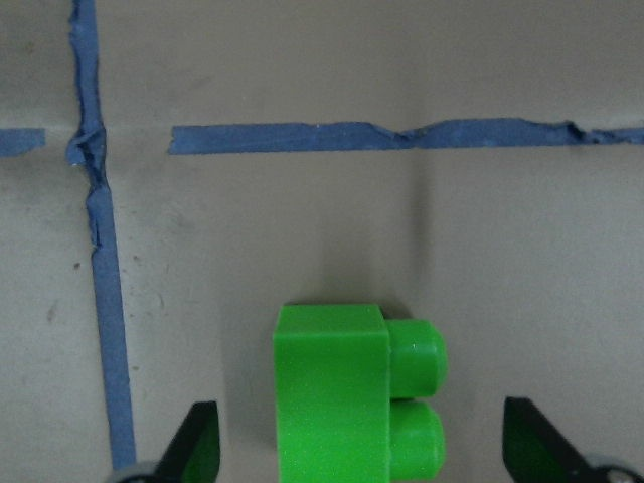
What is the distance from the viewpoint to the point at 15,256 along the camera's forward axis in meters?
0.178

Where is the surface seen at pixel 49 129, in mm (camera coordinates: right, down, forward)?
(-100, -41, 170)

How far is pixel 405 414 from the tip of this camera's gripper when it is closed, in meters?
0.019

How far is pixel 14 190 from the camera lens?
0.570ft

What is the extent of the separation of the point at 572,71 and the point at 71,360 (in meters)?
0.217

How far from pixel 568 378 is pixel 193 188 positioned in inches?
6.42

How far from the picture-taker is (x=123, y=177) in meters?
0.173

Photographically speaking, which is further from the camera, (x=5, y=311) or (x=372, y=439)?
(x=5, y=311)

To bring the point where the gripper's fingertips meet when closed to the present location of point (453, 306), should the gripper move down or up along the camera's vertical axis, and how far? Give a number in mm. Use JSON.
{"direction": "up", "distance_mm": 33}

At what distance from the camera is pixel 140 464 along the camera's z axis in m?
0.192

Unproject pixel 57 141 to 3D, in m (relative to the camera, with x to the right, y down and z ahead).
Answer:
(-0.097, -0.037, 0.171)

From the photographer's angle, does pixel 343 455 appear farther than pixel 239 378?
No

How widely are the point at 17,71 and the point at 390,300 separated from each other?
16.0 centimetres

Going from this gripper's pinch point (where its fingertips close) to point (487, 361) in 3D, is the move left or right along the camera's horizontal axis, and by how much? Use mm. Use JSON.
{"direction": "right", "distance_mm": 52}

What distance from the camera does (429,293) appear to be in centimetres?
18.0

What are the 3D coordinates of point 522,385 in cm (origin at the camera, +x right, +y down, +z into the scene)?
(7.9, 5.7, 18.6)

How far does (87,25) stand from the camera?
0.537 ft

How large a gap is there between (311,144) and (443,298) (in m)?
0.077

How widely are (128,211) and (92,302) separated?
3.9cm

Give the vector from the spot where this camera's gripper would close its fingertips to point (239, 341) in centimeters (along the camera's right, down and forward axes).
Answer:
(-4.5, -1.8, 2.3)

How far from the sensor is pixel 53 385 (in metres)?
0.187

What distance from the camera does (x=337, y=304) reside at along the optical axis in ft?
0.590

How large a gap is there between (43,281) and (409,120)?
15.1 centimetres

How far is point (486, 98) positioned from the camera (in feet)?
0.550
